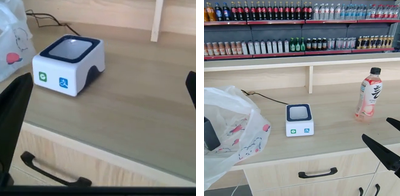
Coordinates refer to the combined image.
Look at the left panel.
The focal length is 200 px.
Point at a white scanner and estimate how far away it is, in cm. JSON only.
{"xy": [68, 64], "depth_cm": 32.3}
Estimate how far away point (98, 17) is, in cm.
70.7
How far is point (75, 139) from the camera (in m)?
0.27
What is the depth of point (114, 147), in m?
0.26
